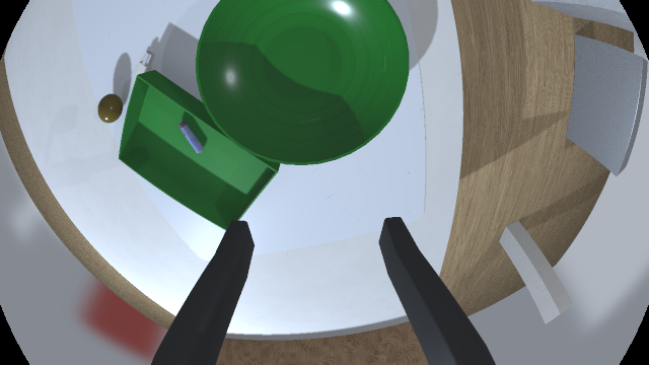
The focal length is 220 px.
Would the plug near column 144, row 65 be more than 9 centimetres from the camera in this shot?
Yep
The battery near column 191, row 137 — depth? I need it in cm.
21.9
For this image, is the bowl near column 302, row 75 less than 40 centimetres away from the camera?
Yep
